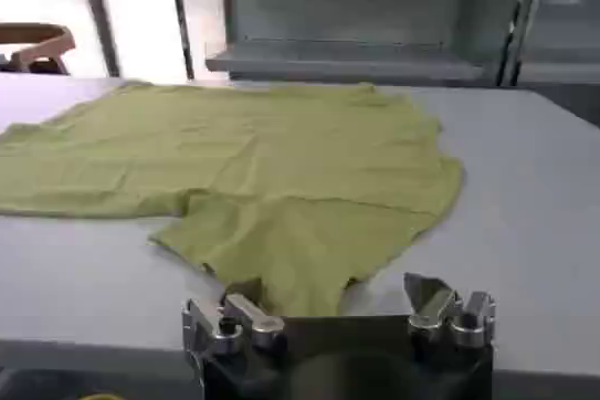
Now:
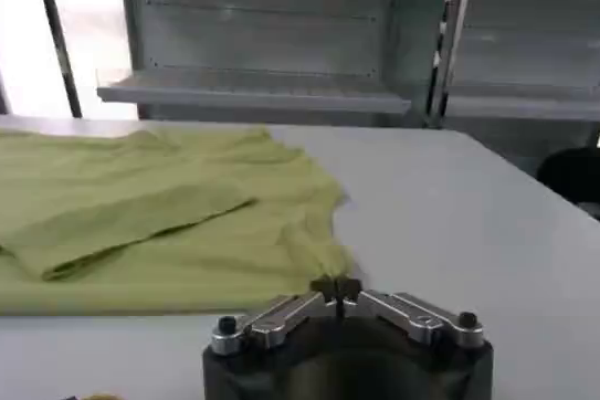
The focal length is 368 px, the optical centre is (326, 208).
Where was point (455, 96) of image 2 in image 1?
[529, 63]
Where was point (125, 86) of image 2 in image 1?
[227, 57]
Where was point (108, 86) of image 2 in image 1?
[214, 57]
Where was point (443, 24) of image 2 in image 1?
out of view
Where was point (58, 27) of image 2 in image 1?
[181, 7]
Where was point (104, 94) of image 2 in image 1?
[211, 64]
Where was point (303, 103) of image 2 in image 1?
[380, 70]
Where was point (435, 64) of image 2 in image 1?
[510, 32]
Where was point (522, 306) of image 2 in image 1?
[566, 196]
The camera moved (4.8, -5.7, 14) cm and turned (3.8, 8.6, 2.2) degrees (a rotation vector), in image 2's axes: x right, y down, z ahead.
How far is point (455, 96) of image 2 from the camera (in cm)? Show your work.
Same point in image 1: (529, 63)
Lens distortion: small
Without the rotation = (529, 63) rotated by (-3.8, -8.6, -2.2) degrees = (454, 93)
Parallax in y = 93 - 96 = -3 px, too small to triangulate
Depth: about 124.0 cm
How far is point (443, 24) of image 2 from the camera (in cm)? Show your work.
Same point in image 1: out of view, so can't triangulate
Depth: about 93.5 cm
